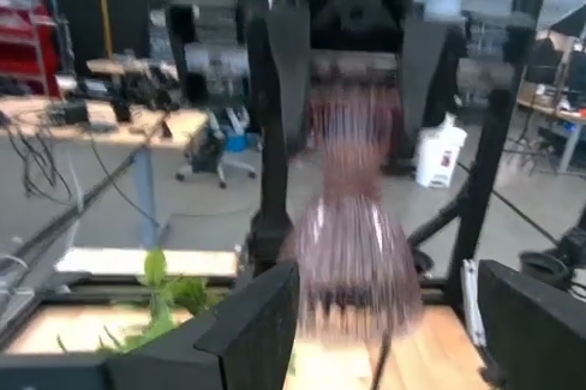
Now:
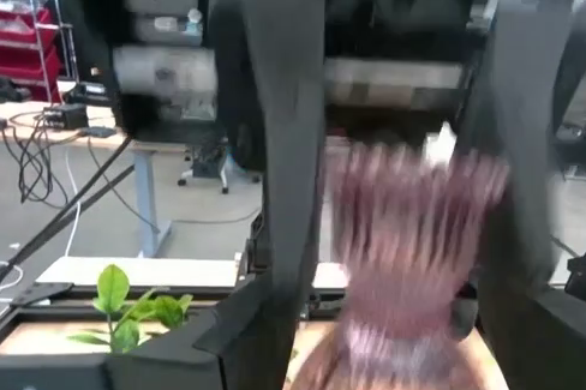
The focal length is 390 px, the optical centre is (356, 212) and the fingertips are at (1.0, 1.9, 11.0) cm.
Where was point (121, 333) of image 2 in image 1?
[161, 309]
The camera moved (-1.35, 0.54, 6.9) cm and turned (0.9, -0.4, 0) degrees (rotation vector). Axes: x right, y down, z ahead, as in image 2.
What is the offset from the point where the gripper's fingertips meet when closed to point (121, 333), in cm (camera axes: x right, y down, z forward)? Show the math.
Match in image 1: (161, 309)
Lens distortion: small
Without the rotation = (161, 309) rotated by (-0.9, 0.4, 0) degrees = (164, 315)
Shift in x = 164 - 121 = 43 px
Pixels from centre = 164 - 356 = -192 px
Depth = (focal length * move right - pixels from centre * move ahead) / shift = (390 * (-1.35) - (-192) * 6.9) / 43 = (-526.5 - (-1324.8)) / 43 = 798.3 / 43 = 18.6 cm
Right of the camera ~ -11.4 cm
Down from the camera ~ 5.8 cm
From the fingertips = (right, down, depth) - fingertips = (-11.4, 5.8, 18.6) - (1.0, 1.9, 11.0) = (-12.4, 3.9, 7.6) cm
Between the fingers? no
